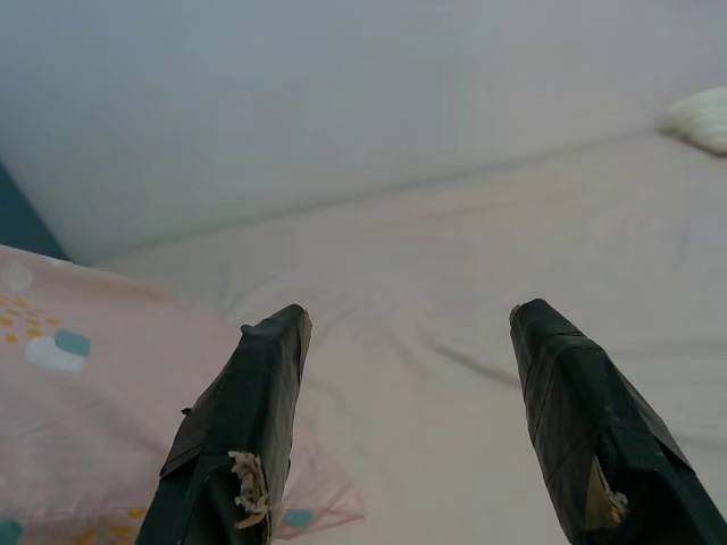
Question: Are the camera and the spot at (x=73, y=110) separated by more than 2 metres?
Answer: no

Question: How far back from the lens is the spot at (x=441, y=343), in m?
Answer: 0.577 metres

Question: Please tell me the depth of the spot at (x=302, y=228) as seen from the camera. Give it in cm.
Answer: 88.8 centimetres

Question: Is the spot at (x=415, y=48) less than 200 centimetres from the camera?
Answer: yes

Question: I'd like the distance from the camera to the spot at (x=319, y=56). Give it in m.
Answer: 0.859 metres

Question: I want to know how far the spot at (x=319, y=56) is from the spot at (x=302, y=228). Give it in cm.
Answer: 32.3 centimetres

